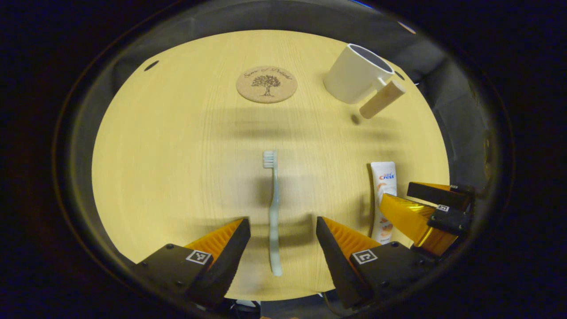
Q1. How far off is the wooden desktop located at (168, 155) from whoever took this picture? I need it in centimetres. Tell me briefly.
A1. 14.0cm.

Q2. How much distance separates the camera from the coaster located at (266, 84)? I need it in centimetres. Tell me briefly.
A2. Estimated at 17.6cm.

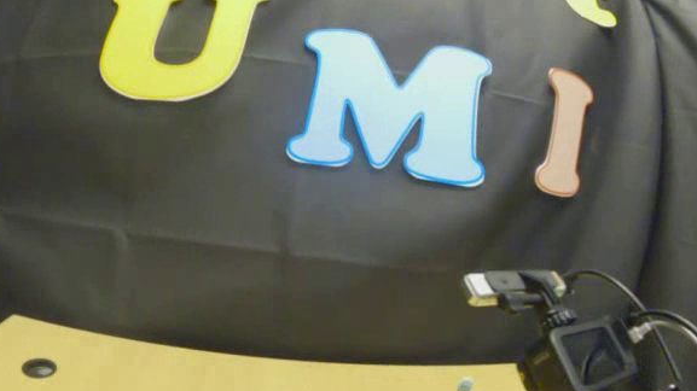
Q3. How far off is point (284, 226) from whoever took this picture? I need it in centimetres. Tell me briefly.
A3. 78.4cm.

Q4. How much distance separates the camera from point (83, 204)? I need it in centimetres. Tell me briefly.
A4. Estimated at 68.8cm.

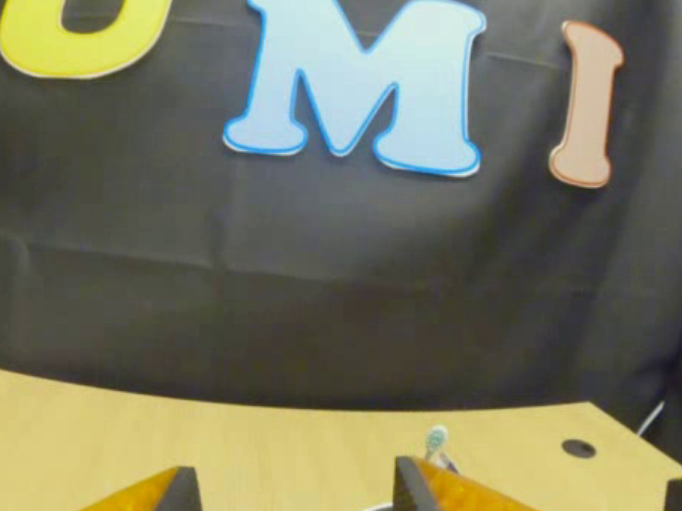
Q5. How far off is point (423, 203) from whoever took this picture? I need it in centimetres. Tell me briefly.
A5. 80.7cm.

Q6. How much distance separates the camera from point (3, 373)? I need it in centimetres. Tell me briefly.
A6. Estimated at 56.8cm.

